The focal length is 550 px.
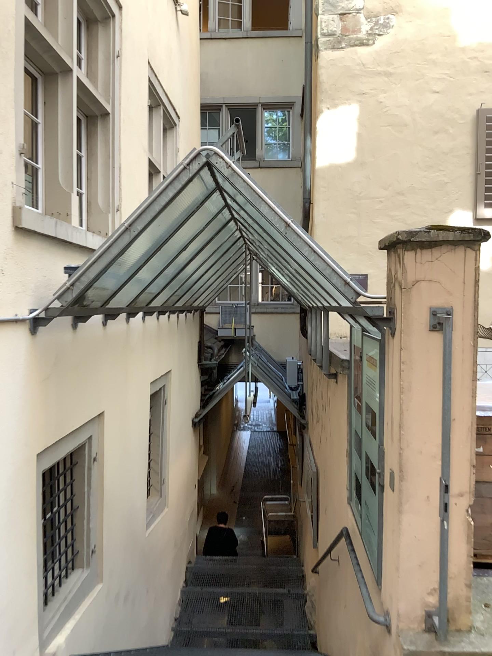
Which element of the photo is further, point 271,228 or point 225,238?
point 225,238

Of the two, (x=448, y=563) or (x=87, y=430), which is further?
(x=87, y=430)

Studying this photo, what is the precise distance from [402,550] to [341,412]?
6.56 ft

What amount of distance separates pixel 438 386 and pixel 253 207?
4.29 ft

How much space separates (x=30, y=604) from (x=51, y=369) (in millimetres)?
1242

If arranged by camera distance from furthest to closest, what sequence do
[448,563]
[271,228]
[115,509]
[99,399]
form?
[115,509] → [99,399] → [271,228] → [448,563]

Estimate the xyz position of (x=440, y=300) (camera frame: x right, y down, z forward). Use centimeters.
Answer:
(85, -11, 241)

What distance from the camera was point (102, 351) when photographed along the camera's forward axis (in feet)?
13.4

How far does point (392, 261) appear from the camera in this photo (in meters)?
2.42

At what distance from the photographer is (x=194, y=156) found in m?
2.80

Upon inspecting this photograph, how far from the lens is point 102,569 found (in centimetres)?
431

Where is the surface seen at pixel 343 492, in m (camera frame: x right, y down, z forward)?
(0.75, 1.29, 4.28)

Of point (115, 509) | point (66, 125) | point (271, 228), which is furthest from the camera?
point (115, 509)

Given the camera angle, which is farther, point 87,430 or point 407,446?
point 87,430

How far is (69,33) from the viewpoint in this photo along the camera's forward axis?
3.69 meters

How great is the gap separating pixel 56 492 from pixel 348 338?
7.93 ft

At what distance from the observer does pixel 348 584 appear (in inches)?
157

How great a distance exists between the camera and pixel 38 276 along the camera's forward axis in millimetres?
2959

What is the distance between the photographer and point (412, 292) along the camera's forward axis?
2.41 m

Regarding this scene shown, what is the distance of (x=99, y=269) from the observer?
2922mm

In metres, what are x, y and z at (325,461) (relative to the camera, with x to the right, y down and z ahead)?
(0.71, 1.22, 4.96)

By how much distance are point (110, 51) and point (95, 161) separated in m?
1.09

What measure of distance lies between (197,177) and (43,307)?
1.08 meters
